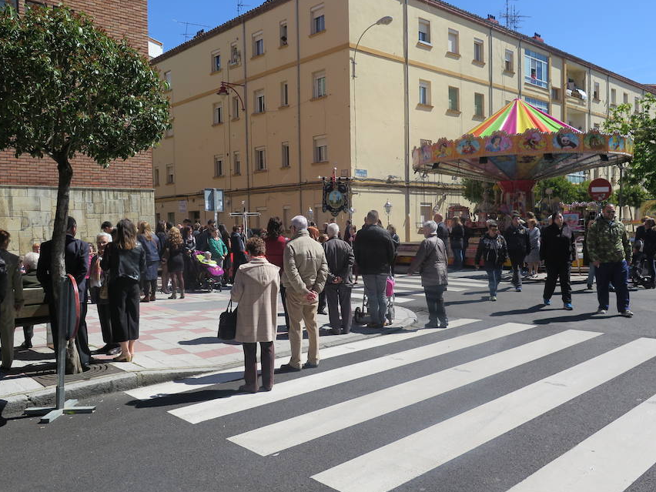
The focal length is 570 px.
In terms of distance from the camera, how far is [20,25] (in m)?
5.24

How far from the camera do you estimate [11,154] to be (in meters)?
13.6

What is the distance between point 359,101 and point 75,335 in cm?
2299

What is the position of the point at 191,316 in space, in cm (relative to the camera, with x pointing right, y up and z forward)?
(-242, -124, 1006)

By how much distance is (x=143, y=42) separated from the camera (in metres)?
15.7

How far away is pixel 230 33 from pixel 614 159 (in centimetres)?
2191

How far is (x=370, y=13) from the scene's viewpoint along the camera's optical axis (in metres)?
27.4

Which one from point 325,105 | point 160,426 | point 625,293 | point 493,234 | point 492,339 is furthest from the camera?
point 325,105

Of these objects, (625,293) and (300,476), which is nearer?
(300,476)

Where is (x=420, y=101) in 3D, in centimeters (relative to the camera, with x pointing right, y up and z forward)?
(486, 759, 2992)

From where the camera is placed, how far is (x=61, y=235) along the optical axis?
5880 mm

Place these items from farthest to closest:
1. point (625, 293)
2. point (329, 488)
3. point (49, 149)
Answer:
point (625, 293) → point (49, 149) → point (329, 488)

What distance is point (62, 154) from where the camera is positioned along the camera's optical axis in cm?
596

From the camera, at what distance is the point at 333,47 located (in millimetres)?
27376

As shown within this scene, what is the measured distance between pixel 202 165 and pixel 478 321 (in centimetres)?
2939

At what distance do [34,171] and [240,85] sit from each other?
20.0 m

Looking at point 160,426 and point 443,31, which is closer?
point 160,426

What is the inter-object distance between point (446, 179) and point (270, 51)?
12011 mm

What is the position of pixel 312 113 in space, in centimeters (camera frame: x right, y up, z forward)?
(-76, 667, 2871)

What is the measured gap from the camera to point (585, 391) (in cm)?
537

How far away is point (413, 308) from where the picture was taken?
11.3m

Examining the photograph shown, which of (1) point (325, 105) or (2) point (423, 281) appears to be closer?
(2) point (423, 281)

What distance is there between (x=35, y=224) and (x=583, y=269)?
15.1 meters
